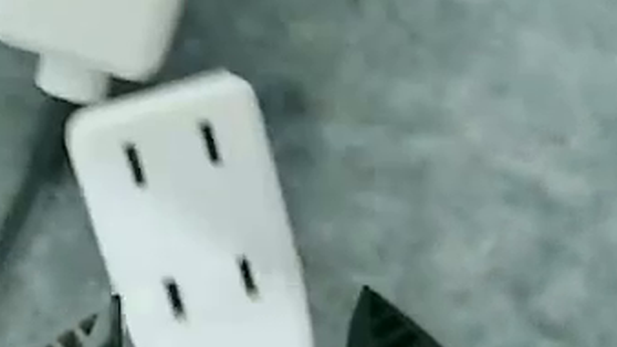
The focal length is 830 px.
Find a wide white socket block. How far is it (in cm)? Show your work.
Location: (183, 278)
Edges: (112, 279), (289, 227)
Apparent size = √((289 − 112)² + (279 − 227)²) = 184 px
True size ≈ 2.8 cm
Distance from the camera = focal length × true size / apparent size = 830 × 2.8 / 184 = 12.6 cm
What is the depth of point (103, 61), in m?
0.116
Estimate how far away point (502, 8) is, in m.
0.115
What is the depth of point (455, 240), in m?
0.126
